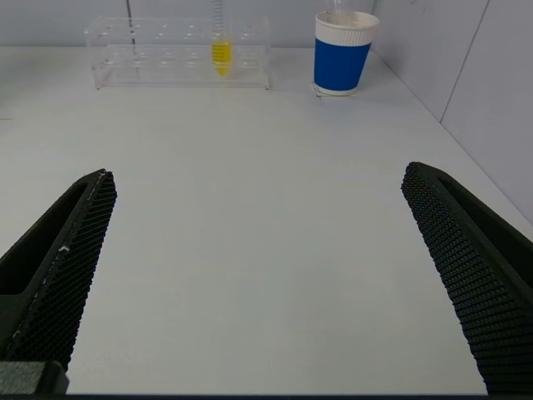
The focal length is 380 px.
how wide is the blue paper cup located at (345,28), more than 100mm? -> no
